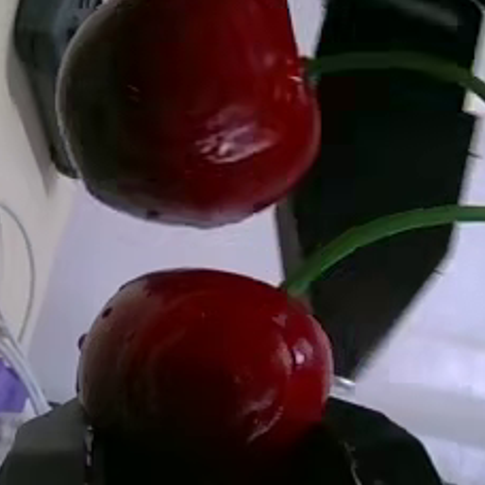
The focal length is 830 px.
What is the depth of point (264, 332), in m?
0.09
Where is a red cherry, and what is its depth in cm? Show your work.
Position in the image: (186, 98)
Edges: (64, 133), (300, 62)
Apparent size = √((300 − 64)² + (133 − 62)²) = 246 px
True size ≈ 2.7 cm
Depth = focal length × true size / apparent size = 830 × 2.7 / 246 = 9.1 cm
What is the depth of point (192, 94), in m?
0.09
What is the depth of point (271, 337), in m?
0.09
